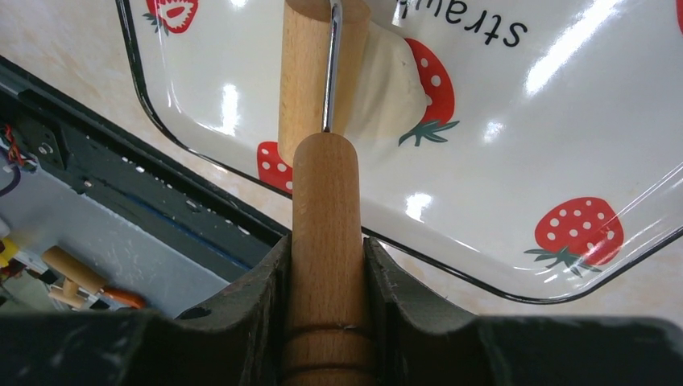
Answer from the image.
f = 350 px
### What's the distance between the surface at column 442, row 244 and the surface at column 373, row 361 in centimetres?
It's about 18.8 cm.

### What is the Euclidean distance between the surface at column 604, row 331 and the surface at column 205, row 170 in centimetres?
33.2 cm or so.

### Distance between the surface at column 327, row 344 and the surface at column 140, row 77 please
(Unit: centimetres)
Approximately 26.0 cm.

